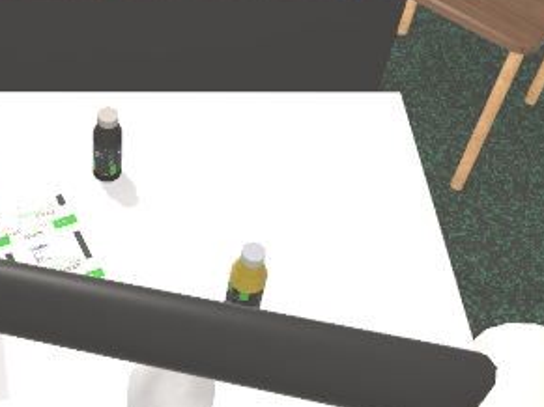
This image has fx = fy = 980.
Report the depth value at the spot at pixel x=391, y=202. No need to be exact.
The estimated depth of the spot at pixel x=391, y=202 from the camera is 1.5 m.

Determine whether the spot at pixel x=64, y=223 is positioned at a distance of less than 3 m from the camera. (yes/no)
yes

how about the spot at pixel x=103, y=68, is it farther than 4 m from the camera
(yes/no)
no

Is the distance from the camera to the spot at pixel x=94, y=333 greater than the distance to the spot at pixel x=68, y=245? (yes/no)
no

